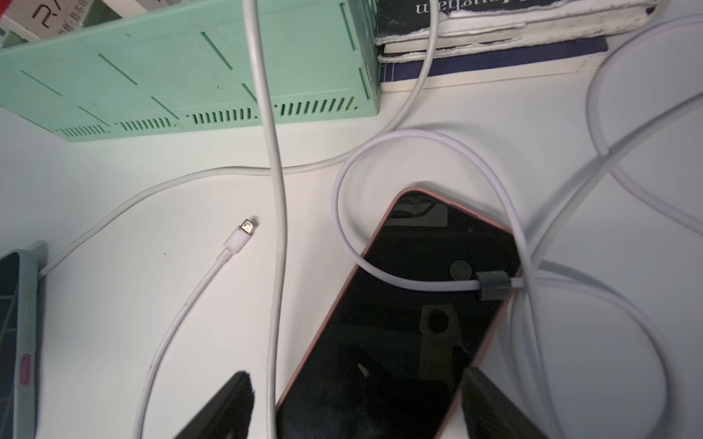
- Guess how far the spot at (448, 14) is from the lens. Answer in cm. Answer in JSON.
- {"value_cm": 17.1}
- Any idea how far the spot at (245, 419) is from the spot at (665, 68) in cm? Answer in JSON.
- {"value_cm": 25.9}
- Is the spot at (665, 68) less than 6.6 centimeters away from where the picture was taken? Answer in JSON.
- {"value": false}
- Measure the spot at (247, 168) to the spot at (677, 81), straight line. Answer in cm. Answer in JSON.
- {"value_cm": 26.7}
